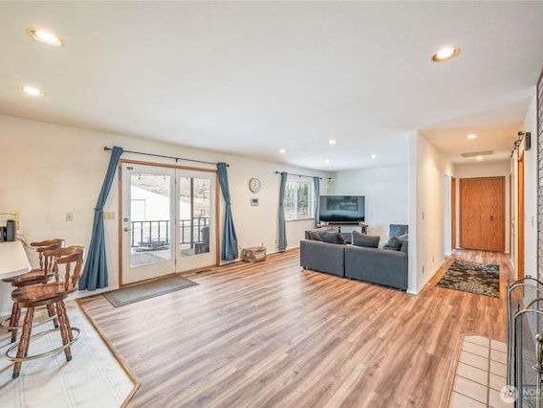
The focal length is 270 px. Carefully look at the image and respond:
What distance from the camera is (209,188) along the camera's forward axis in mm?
5558

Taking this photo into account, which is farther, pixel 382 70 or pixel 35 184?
pixel 35 184

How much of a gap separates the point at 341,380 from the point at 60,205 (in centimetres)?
404

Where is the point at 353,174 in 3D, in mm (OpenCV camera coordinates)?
(2605, -923, 8512)

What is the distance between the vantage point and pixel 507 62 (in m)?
1.98

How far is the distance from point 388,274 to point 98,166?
4640 mm

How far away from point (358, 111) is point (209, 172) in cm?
333

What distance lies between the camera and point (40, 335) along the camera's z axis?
2674 mm

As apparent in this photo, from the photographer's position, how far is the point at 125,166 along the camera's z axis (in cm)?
439

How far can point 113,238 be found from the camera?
4249 millimetres

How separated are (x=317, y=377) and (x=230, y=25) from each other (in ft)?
8.31

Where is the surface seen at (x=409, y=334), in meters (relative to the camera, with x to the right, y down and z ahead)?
(1.40, 1.32, 2.69)

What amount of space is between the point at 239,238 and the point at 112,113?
3.60 meters

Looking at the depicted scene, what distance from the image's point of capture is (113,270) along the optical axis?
4.25 meters

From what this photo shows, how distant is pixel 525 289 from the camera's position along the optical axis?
2883 mm

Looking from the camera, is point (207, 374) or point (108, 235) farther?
point (108, 235)

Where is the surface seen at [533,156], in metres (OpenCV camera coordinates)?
(2.49, -0.45, 2.48)

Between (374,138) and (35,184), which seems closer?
(35,184)

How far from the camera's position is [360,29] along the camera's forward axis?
1.64 metres

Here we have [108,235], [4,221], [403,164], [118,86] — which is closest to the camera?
[118,86]

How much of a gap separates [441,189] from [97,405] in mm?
6058

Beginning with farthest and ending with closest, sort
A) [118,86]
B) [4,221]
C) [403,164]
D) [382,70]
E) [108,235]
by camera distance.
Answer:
1. [403,164]
2. [108,235]
3. [4,221]
4. [118,86]
5. [382,70]

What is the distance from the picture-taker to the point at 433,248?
4914 millimetres
